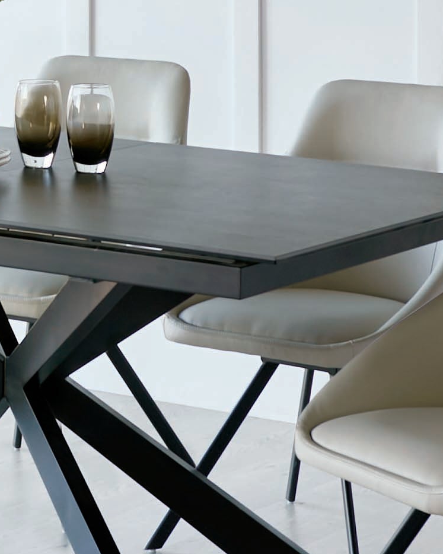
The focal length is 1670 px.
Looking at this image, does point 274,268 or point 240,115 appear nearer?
point 274,268

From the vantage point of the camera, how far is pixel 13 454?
419 centimetres

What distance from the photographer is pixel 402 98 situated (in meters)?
3.66

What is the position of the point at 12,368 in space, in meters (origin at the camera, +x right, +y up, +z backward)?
(-0.39, -0.17, -3.15)

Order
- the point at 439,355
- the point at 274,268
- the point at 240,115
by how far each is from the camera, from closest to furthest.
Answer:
the point at 274,268 → the point at 439,355 → the point at 240,115

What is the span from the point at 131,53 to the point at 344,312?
1.57 metres

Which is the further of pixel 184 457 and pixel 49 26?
pixel 49 26

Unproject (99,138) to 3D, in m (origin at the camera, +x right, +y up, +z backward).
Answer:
(-0.22, 0.25, -3.00)

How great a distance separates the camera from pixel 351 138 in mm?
3706

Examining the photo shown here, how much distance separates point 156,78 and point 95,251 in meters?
1.55

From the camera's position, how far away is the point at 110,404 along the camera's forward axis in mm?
4715

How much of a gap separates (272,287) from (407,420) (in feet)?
1.51

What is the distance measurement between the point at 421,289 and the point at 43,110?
0.85 meters

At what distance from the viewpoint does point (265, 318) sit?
3.35 metres

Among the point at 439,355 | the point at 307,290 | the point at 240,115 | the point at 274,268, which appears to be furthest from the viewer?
the point at 240,115

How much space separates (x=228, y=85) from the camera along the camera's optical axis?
4540mm

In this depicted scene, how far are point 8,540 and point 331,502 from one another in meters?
0.76

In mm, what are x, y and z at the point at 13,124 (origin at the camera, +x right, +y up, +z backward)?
(-598, 437, -4828)

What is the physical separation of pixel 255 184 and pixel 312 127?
2.48 ft

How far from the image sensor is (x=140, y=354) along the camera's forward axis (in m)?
4.79

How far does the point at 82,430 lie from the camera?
3.07 m

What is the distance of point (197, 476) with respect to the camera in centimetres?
307

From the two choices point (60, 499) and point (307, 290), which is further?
point (307, 290)
